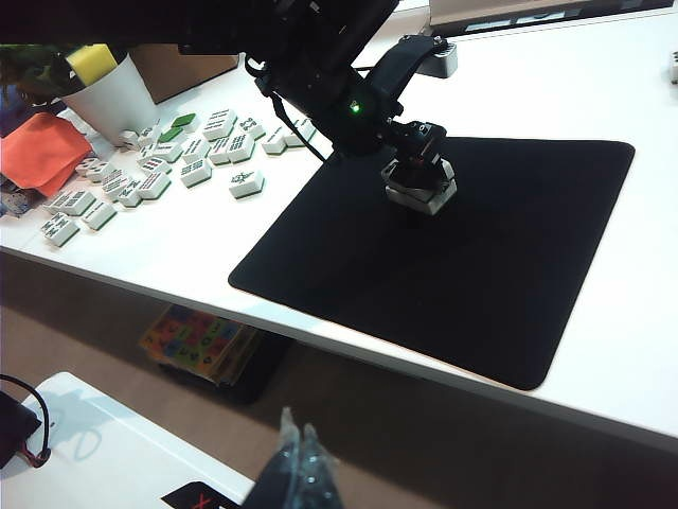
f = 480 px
1. Let me know whether the white cup at 110,100 is farther from the camera than 130 cm. Return a boolean.
False
2. Quick one: depth of the orange cloth at 38,148 in centimeters? A rough figure will do. Answer in a sentence.
Its depth is about 93 cm.
3. Looking at this photo, what's the depth of the point at 489,450 in centimeters? A rough figure will do. Tell me briefly.
104 cm from the camera.
